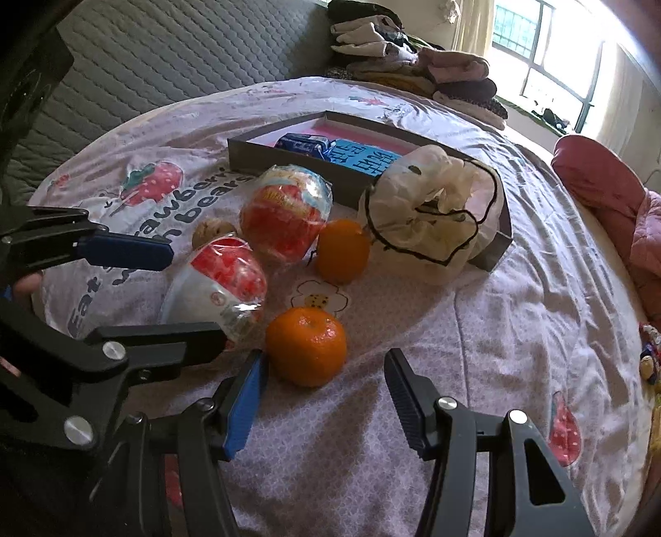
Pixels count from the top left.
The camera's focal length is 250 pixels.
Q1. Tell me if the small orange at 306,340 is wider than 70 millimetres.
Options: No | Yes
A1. No

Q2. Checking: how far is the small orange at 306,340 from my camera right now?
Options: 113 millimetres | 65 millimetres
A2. 113 millimetres

